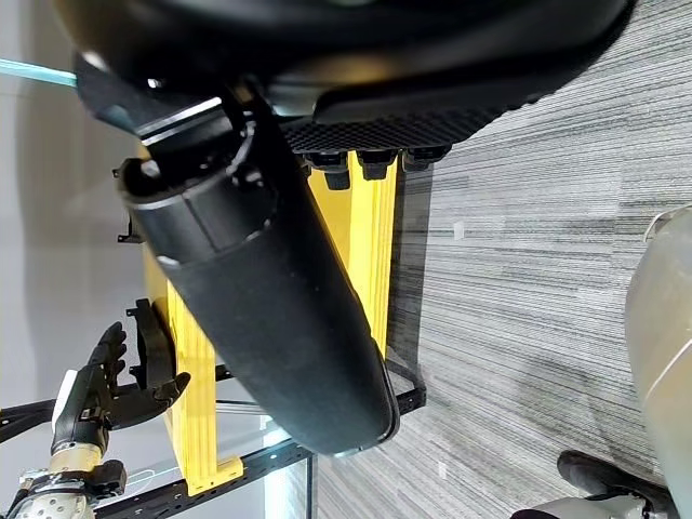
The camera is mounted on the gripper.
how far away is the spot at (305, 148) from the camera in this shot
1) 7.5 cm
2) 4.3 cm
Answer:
1
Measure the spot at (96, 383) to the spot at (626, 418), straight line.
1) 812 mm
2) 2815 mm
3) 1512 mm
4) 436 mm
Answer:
1
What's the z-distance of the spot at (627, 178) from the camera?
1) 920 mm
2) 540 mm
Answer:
2
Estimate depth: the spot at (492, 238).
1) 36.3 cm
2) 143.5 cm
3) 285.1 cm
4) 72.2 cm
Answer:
4
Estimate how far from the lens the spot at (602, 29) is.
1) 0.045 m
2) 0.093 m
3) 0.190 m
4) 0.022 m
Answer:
1
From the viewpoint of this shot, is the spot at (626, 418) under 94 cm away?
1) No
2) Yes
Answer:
2
